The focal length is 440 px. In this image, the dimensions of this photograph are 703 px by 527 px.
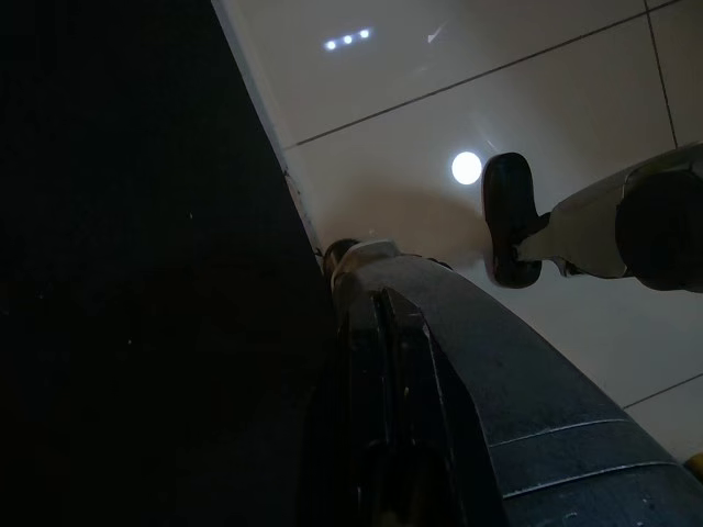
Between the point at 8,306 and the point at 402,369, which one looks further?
the point at 8,306

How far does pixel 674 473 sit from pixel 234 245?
505 mm

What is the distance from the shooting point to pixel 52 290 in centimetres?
52.6

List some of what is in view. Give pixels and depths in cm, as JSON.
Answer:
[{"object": "dark mat", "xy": [142, 275], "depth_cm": 53.4}]

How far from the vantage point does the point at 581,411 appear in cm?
10.9

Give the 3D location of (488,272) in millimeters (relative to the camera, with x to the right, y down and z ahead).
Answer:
(194, 11, 622)

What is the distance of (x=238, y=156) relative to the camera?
536mm

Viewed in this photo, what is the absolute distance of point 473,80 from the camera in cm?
58.8

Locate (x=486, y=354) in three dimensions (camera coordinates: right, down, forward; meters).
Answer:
(0.039, 0.026, 0.127)

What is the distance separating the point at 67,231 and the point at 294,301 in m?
0.284

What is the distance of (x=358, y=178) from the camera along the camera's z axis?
583 millimetres

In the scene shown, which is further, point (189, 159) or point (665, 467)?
point (189, 159)

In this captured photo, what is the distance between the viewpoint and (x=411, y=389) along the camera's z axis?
0.073 meters

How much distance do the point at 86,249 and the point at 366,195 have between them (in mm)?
353

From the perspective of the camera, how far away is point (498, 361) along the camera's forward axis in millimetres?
124

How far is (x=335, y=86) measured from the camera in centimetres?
56.2

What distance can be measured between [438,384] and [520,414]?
0.044 m

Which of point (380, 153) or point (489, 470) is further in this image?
point (380, 153)
